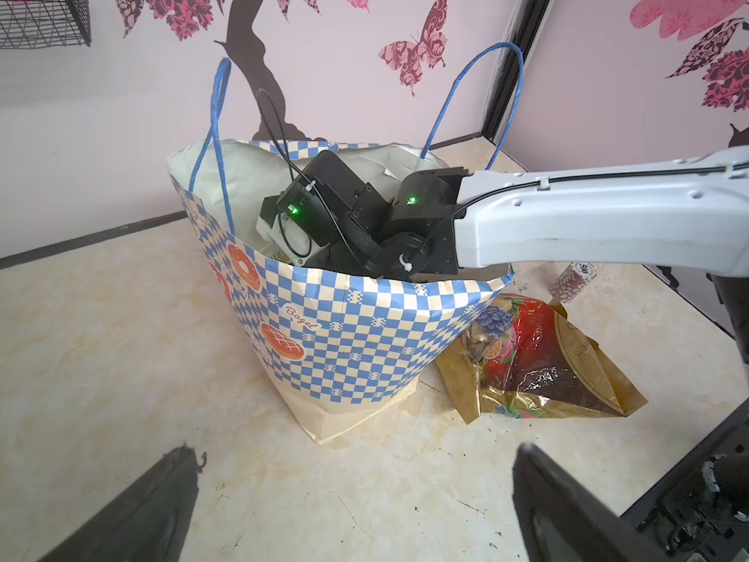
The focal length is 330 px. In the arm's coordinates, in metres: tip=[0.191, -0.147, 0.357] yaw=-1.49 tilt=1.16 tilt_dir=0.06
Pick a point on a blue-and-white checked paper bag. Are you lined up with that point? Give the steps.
Blue-and-white checked paper bag: pixel (347, 336)
Where the gripper would land, going straight down: (336, 540)
Error right in the image: about 0.004 m
Error up in the image: about 0.115 m
Image right, in the arm's axes = (cos(yaw), sin(yaw)) = (cos(-1.49), sin(-1.49)) = (0.081, -0.997)
Image up, in the arm's axes = (-sin(yaw), cos(yaw)) = (0.997, 0.081)
Move = error right * image right + error up * image up = 0.004 * (0.081, -0.997) + 0.115 * (0.997, 0.081) = (0.115, 0.005) m
Goal = tip + move = (0.191, -0.147) + (0.115, 0.005) = (0.306, -0.142) m
Length of the move = sqrt(0.115^2 + 0.005^2) = 0.115 m
Lined up (within 0.02 m)? 0.115 >= 0.02, so no
